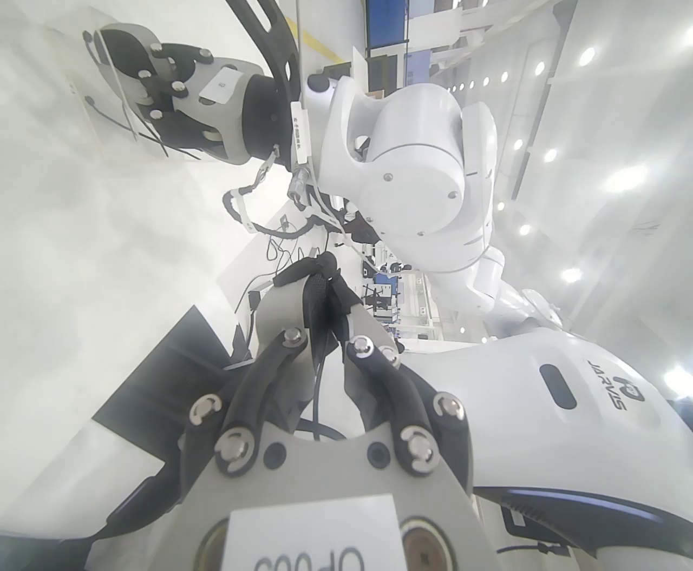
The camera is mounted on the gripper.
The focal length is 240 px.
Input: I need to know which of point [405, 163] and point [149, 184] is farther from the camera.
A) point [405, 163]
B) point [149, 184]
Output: B) point [149, 184]
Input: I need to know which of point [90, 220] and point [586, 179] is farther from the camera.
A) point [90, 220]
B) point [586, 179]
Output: B) point [586, 179]
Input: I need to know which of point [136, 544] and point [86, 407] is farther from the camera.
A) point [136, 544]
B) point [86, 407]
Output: A) point [136, 544]
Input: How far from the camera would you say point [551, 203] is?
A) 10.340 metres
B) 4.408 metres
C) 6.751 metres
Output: B) 4.408 metres
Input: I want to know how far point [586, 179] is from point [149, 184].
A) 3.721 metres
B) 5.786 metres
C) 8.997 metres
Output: B) 5.786 metres
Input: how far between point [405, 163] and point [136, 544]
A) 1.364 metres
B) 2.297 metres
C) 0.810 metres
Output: A) 1.364 metres
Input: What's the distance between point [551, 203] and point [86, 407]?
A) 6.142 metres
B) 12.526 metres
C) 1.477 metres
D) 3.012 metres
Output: A) 6.142 metres
